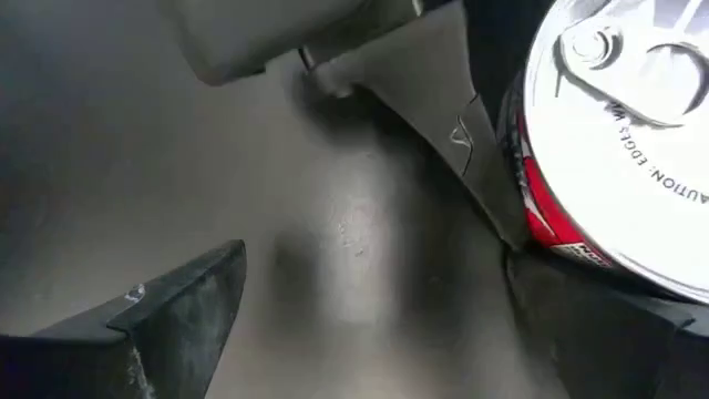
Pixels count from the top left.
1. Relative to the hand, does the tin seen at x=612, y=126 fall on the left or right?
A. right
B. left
A
